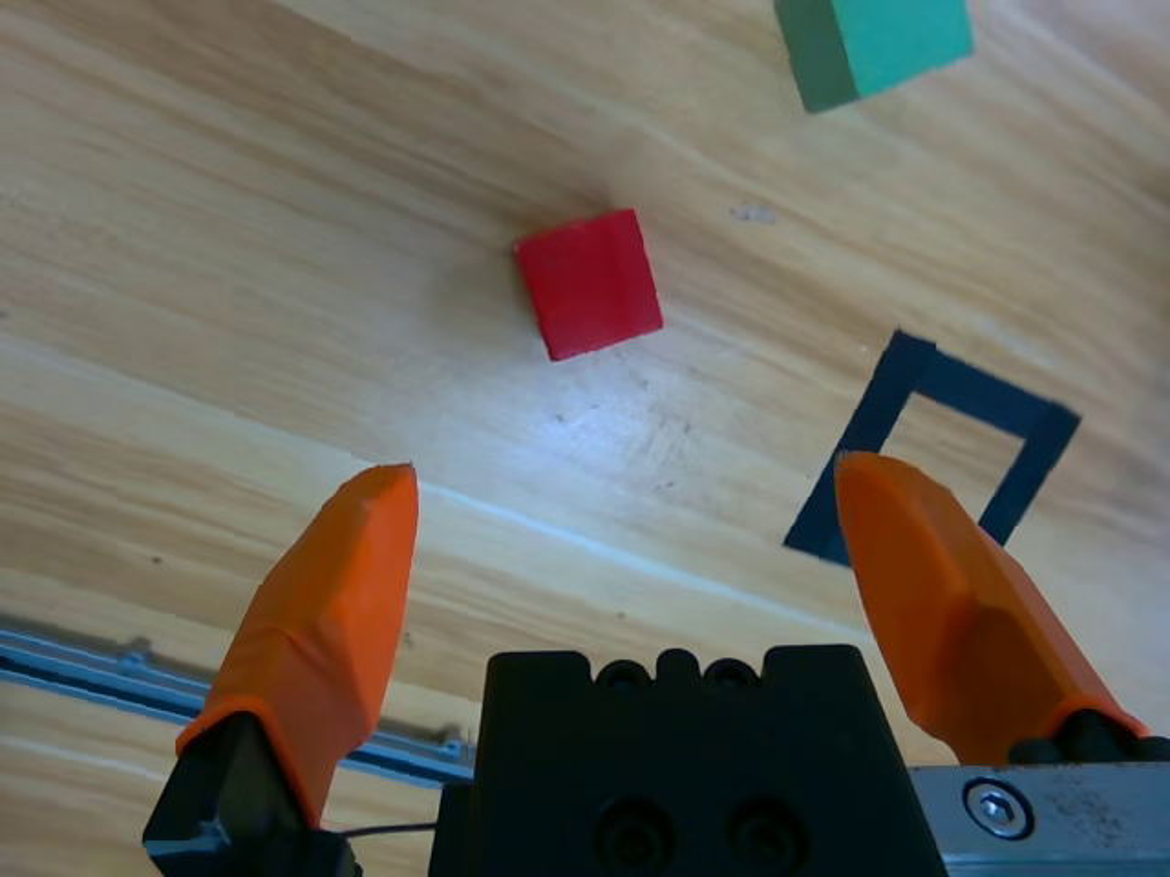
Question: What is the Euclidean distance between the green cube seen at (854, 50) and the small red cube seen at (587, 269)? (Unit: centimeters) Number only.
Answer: 10.6

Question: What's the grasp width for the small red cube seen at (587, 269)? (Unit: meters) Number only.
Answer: 0.039

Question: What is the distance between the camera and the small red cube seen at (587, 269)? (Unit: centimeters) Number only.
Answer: 23.0

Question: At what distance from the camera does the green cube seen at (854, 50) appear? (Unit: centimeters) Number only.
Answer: 22.0

